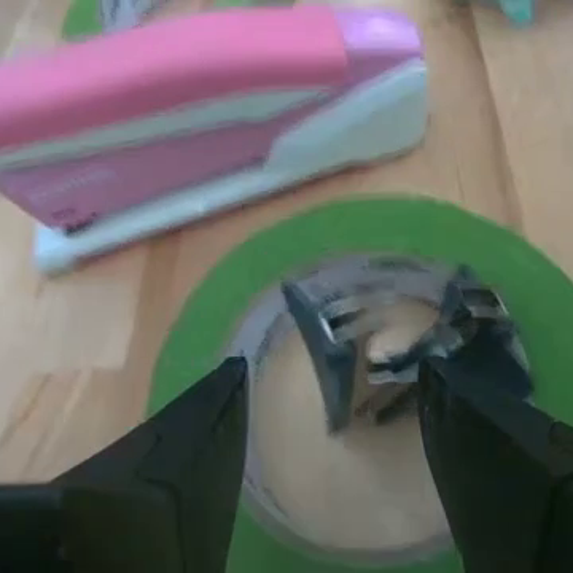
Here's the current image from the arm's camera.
- Viewing the camera frame correctly, on which side of the gripper is the pink stapler seen at (167, 96), right or left?
- Left
- If the arm reached for the image centre instead of the green tape roll seen at (548, 319), which way would it be off from the green tape roll seen at (548, 319), left or right?
- Left
- From the camera's angle, does the pink stapler seen at (167, 96) head right if it's pushed at the green tape roll seen at (548, 319)?
- Yes
